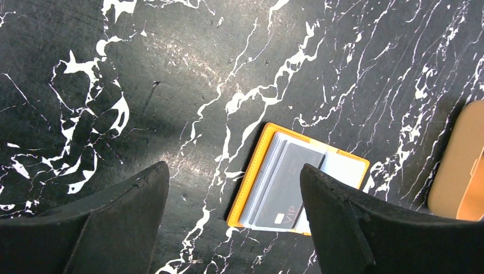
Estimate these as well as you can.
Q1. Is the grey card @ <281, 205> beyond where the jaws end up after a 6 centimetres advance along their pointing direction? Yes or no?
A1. No

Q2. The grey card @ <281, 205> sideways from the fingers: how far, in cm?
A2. Right by 4.6 centimetres

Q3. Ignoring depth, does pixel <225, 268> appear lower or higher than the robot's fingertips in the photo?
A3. Lower

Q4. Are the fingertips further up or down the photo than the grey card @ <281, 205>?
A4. Up

